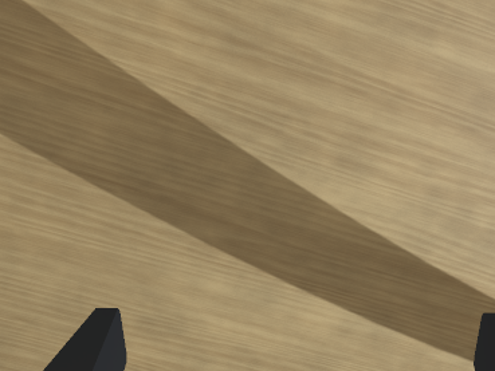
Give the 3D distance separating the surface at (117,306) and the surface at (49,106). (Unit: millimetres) 184 millimetres
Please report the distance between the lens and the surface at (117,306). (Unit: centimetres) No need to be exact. 55 centimetres
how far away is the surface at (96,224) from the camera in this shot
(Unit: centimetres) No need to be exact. 50 centimetres
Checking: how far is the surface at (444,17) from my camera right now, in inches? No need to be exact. 16 inches
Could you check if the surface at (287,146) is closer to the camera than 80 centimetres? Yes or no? Yes
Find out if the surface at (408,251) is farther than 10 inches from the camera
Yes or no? Yes
